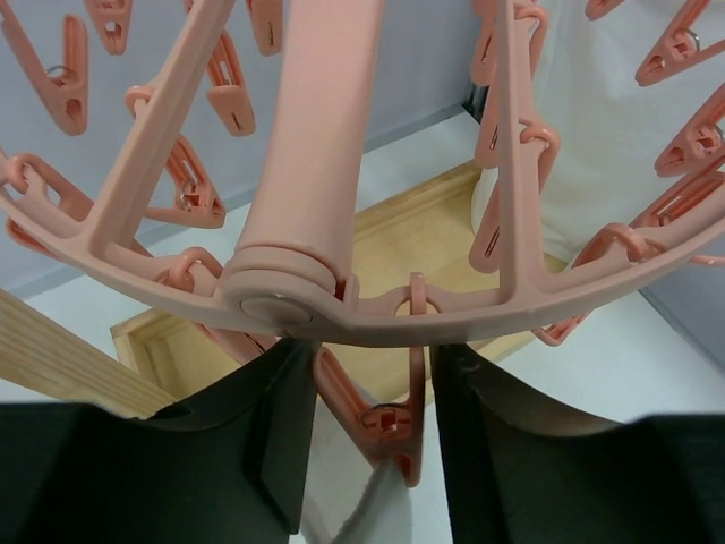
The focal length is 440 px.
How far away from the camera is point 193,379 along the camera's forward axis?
498 mm

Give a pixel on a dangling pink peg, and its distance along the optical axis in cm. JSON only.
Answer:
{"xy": [391, 422], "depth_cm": 13.7}

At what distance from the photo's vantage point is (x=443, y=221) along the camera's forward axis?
0.604 meters

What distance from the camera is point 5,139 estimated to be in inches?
16.70

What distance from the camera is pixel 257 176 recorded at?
632 mm

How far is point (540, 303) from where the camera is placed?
107 mm

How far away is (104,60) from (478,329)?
1.528 feet

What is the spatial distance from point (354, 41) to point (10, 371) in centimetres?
24.0

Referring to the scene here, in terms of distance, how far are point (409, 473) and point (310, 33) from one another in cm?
13.4

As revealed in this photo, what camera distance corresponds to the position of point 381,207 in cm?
55.9

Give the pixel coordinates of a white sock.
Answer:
[377,507]

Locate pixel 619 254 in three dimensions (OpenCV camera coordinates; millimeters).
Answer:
(67, -5, 118)

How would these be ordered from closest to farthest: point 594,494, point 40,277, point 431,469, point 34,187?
1. point 594,494
2. point 34,187
3. point 431,469
4. point 40,277

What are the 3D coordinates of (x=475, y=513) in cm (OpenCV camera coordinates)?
(2.0, 4.5, 8.1)

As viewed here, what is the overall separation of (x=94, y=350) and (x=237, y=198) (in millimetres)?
351

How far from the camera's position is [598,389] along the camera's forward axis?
0.501 m

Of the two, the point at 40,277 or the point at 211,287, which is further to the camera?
the point at 40,277

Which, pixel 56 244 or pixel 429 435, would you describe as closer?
pixel 56 244

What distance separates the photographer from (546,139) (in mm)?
125
